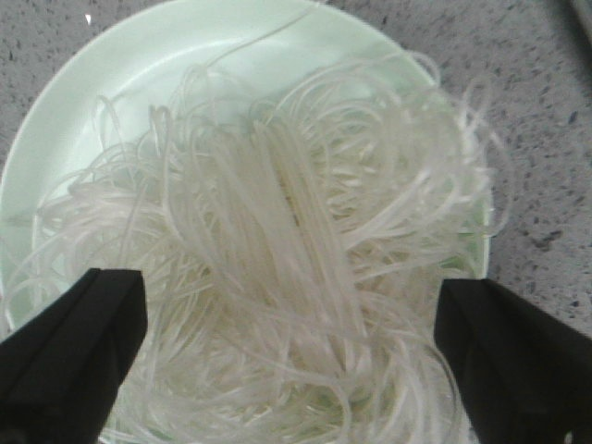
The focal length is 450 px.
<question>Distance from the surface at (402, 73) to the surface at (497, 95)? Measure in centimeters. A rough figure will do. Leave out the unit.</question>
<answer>5</answer>
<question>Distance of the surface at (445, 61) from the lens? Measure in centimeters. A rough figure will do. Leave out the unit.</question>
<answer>19</answer>
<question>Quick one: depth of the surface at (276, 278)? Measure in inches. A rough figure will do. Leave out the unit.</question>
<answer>6</answer>
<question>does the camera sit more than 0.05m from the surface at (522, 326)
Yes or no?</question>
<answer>Yes.</answer>
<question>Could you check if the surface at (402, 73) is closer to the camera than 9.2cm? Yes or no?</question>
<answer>No.</answer>
